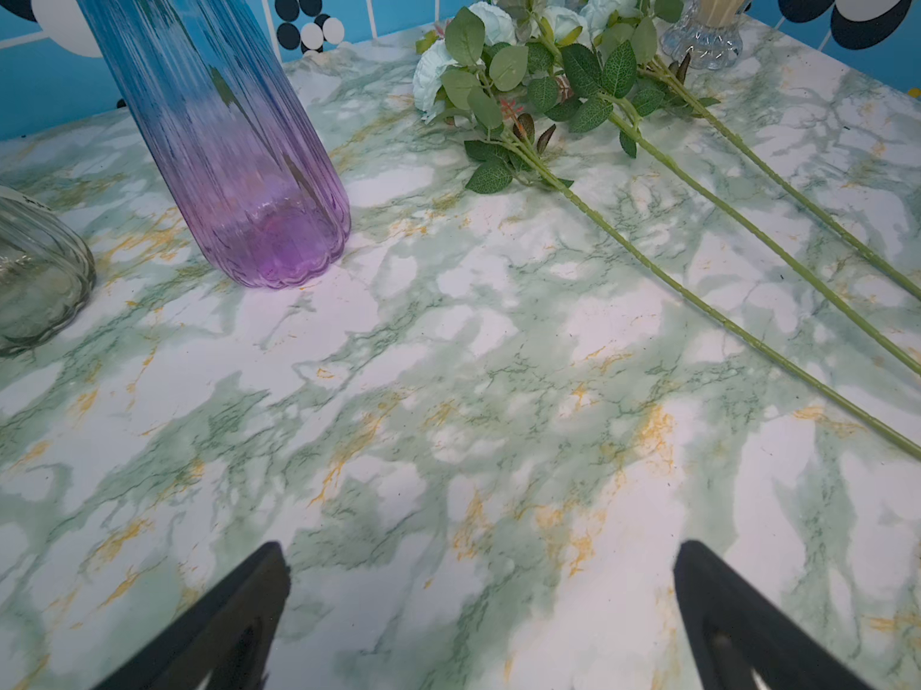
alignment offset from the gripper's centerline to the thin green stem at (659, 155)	Right 15.9 centimeters / up 6.2 centimeters
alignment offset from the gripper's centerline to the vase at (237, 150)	Left 13.8 centimeters / up 7.3 centimeters
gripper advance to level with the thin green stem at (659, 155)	31.1 centimeters
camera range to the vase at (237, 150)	23.4 centimeters
